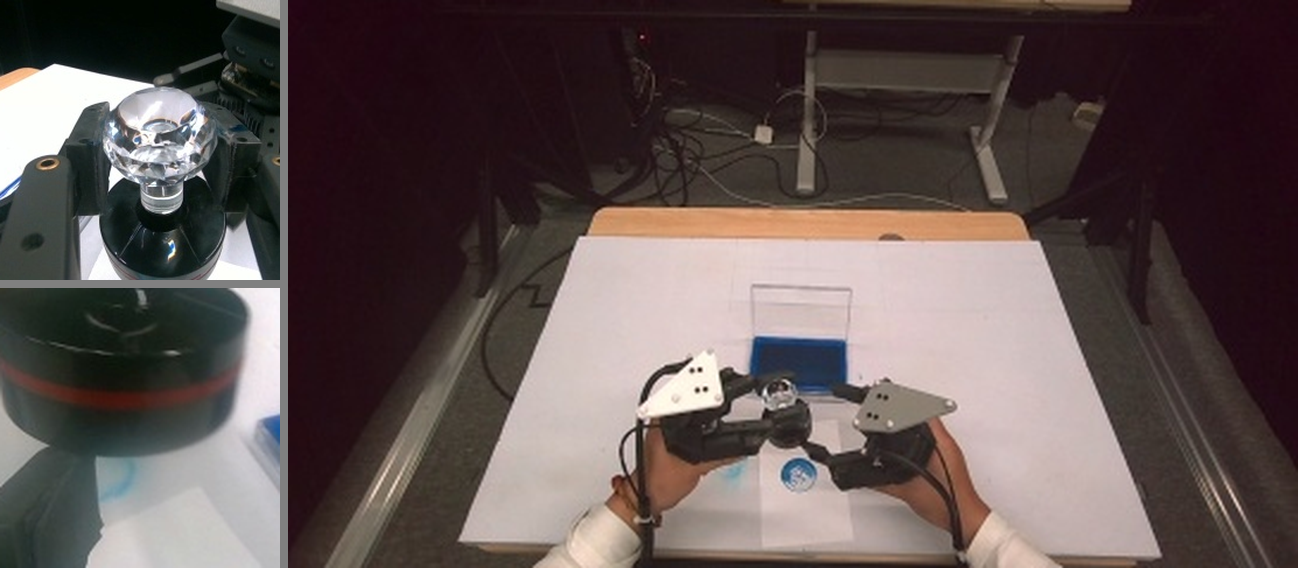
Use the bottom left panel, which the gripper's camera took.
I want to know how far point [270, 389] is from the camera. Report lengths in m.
0.28 metres

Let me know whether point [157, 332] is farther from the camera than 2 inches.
yep

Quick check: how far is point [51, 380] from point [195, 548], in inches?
6 inches

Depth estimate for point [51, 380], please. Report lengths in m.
0.08 metres

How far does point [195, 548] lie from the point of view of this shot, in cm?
20 centimetres

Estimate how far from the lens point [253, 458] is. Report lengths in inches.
9 inches

